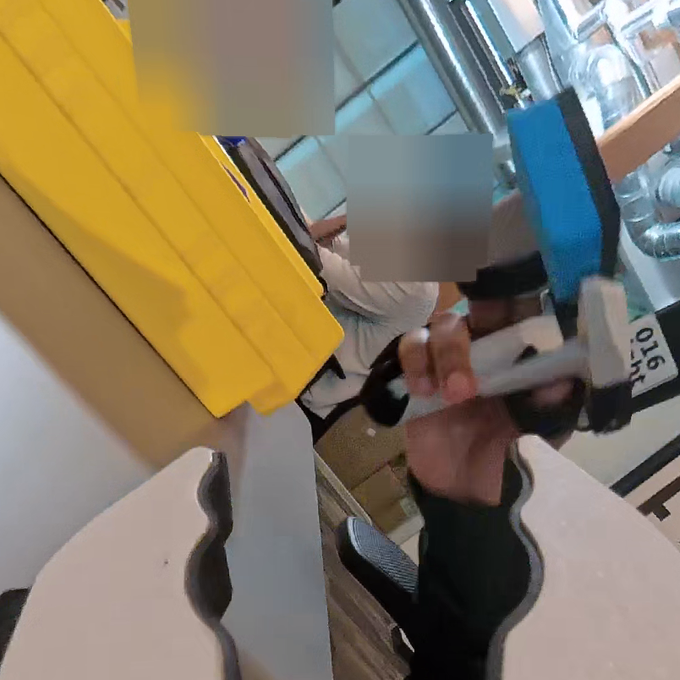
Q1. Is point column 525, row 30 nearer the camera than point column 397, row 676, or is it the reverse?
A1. Point column 397, row 676.

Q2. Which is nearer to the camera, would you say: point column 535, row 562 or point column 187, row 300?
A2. Point column 535, row 562.

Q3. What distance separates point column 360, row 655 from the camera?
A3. Around 213.5 cm.

